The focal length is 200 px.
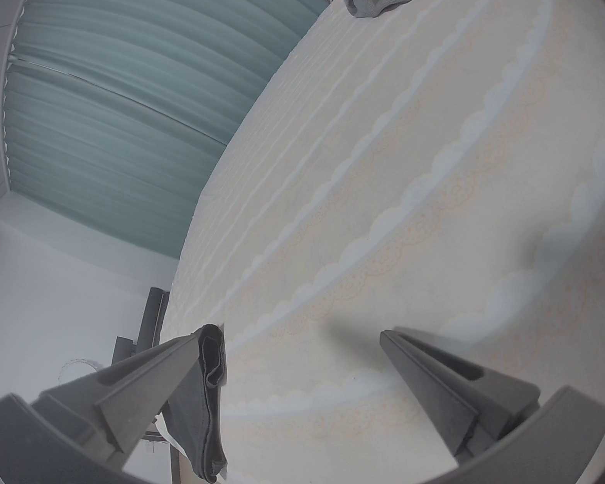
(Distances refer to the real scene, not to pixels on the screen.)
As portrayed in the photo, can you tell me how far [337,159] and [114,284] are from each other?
8.613 feet

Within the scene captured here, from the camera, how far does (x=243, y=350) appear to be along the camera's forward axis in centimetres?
19.4

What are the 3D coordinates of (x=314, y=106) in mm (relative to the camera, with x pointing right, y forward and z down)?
(22, 272, -208)

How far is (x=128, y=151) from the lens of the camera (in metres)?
1.223

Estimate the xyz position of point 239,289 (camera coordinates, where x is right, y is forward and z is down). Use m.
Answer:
(-0.082, 0.250, 0.062)

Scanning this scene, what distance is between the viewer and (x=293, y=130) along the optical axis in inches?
11.94

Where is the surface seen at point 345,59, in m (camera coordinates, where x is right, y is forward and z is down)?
(0.076, 0.252, -0.294)

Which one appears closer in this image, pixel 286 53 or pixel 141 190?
pixel 286 53

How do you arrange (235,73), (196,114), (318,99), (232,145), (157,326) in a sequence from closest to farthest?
(318,99)
(232,145)
(235,73)
(196,114)
(157,326)

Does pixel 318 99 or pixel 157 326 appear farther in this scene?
pixel 157 326

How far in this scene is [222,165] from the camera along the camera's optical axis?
3.050ft

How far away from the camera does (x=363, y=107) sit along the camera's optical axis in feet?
0.580

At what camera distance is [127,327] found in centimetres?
152.9

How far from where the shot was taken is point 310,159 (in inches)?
8.78

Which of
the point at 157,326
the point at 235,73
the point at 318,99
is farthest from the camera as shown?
the point at 157,326

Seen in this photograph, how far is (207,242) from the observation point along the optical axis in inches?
20.21

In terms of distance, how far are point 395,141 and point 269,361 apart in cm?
20.7

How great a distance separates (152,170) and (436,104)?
199.3cm

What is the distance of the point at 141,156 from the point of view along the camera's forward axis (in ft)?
4.261

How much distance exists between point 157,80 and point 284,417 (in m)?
1.815

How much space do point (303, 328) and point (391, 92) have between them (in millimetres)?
218

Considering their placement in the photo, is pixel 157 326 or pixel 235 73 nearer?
pixel 235 73

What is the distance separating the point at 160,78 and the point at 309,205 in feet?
5.470
